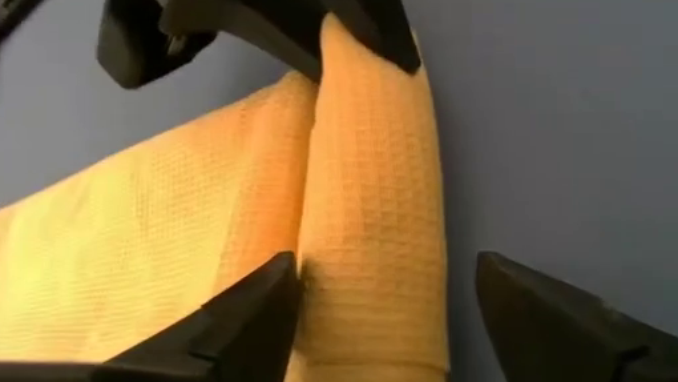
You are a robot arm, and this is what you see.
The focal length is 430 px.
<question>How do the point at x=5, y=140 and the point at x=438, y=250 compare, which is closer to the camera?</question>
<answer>the point at x=438, y=250</answer>
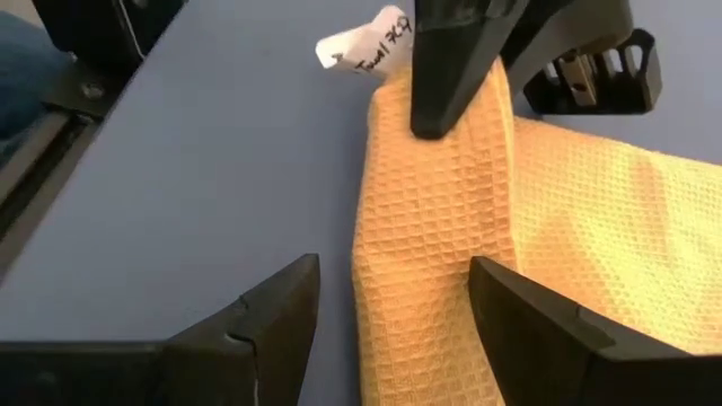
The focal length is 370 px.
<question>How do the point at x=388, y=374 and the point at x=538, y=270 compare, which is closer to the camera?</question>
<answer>the point at x=388, y=374</answer>
